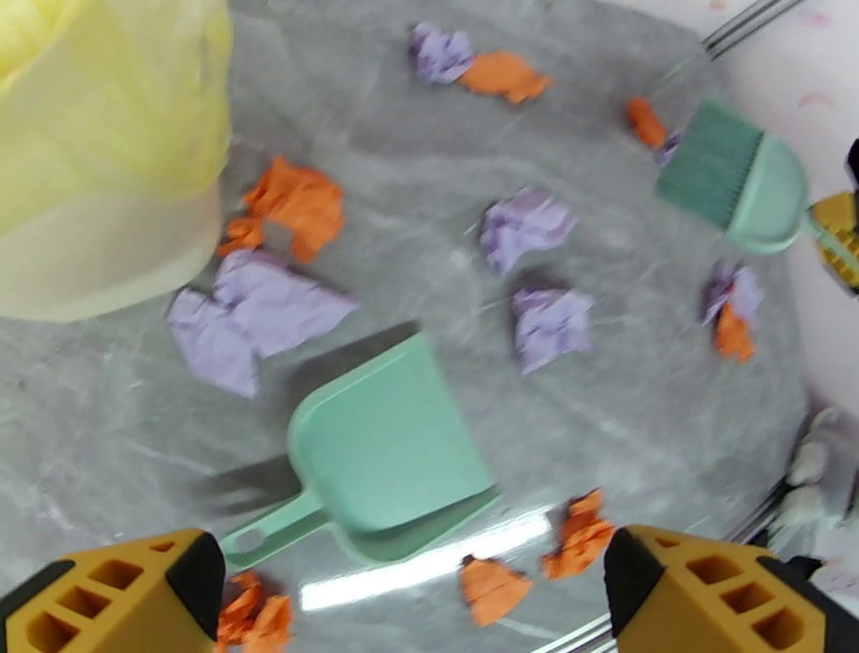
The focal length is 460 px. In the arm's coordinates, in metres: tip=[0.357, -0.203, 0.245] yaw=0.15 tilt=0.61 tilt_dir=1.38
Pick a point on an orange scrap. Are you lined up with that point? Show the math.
Orange scrap: at (585, 534)
Where the gripper would land if lowered vertically: (342, 433)
Offset right in the picture ~ 0.201 m
Offset up in the picture ~ -0.096 m
Picture right, in the arm's axes = (cos(yaw), sin(yaw)) = (cos(0.15), sin(0.15)) = (0.989, 0.149)
Picture up, in the arm's axes = (-sin(yaw), cos(yaw)) = (-0.149, 0.989)
Move = offset right * picture right + offset up * picture up = 0.201 * (0.989, 0.149) + (-0.096) * (-0.149, 0.989) = (0.213, -0.065) m
New position = tip + move = (0.357, -0.203) + (0.213, -0.065) = (0.570, -0.268) m
Length of the move = sqrt(0.213**2 + (-0.065)**2) = 0.223 m
Lined up (within 0.02 m)? 0.223 >= 0.02, so no
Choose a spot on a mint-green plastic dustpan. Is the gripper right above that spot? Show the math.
Mint-green plastic dustpan: at (386, 461)
Where the gripper would land if lowered vertically: (342, 433)
Offset right in the picture ~ 0.032 m
Offset up in the picture ~ -0.021 m
Picture right, in the arm's axes = (cos(yaw), sin(yaw)) = (cos(0.15), sin(0.15)) = (0.989, 0.149)
Picture up, in the arm's axes = (-sin(yaw), cos(yaw)) = (-0.149, 0.989)
Move = offset right * picture right + offset up * picture up = 0.032 * (0.989, 0.149) + (-0.021) * (-0.149, 0.989) = (0.035, -0.016) m
New position = tip + move = (0.357, -0.203) + (0.035, -0.016) = (0.392, -0.219) m
Length of the move = sqrt(0.035**2 + (-0.016)**2) = 0.038 m
Lined up (within 0.02 m)? 0.038 >= 0.02, so no
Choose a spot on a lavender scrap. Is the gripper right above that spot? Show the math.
Lavender scrap: at (442, 55)
Where the gripper would land if lowered vertically: (342, 433)
Offset right in the picture ~ 0.073 m
Offset up in the picture ~ 0.328 m
Picture right, in the arm's axes = (cos(yaw), sin(yaw)) = (cos(0.15), sin(0.15)) = (0.989, 0.149)
Picture up, in the arm's axes = (-sin(yaw), cos(yaw)) = (-0.149, 0.989)
Move = offset right * picture right + offset up * picture up = 0.073 * (0.989, 0.149) + 0.328 * (-0.149, 0.989) = (0.023, 0.335) m
New position = tip + move = (0.357, -0.203) + (0.023, 0.335) = (0.380, 0.132) m
Length of the move = sqrt(0.023**2 + 0.335**2) = 0.336 m
Lined up (within 0.02 m)? 0.336 >= 0.02, so no
